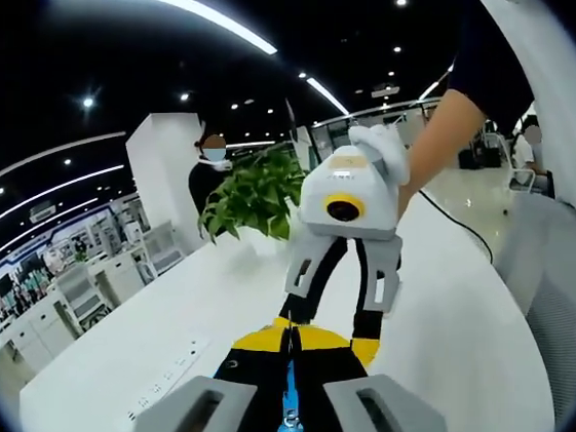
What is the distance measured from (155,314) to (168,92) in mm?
3398

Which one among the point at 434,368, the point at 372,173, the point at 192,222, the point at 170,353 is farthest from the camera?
the point at 192,222

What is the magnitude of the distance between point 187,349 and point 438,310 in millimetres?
483

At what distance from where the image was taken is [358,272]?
46.9 cm

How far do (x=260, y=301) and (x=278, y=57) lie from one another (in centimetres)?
361.6

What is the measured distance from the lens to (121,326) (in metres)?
0.478

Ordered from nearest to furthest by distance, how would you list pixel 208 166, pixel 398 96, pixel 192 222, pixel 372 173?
pixel 372 173 < pixel 208 166 < pixel 192 222 < pixel 398 96

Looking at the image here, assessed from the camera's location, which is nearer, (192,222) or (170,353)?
(170,353)

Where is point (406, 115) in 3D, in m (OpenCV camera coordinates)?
(3.256, -2.846, 4.917)

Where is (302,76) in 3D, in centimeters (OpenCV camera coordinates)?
(26.5, -263.3, 346.4)

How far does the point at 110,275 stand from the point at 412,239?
2.683 meters

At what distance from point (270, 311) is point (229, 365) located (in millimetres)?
391

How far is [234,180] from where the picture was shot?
2.371 feet

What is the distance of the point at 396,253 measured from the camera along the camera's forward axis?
6.23 inches

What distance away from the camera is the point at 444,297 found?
287 mm

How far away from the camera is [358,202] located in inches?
5.48

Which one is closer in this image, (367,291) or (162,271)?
(367,291)

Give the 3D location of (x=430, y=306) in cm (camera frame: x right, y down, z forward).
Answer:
(24.1, 14.8, 28.3)

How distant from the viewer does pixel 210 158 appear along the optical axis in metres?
1.541

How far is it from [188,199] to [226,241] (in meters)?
2.345

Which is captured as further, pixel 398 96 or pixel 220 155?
pixel 398 96

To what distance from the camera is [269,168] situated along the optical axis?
69.8 centimetres

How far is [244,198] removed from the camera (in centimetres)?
64.0
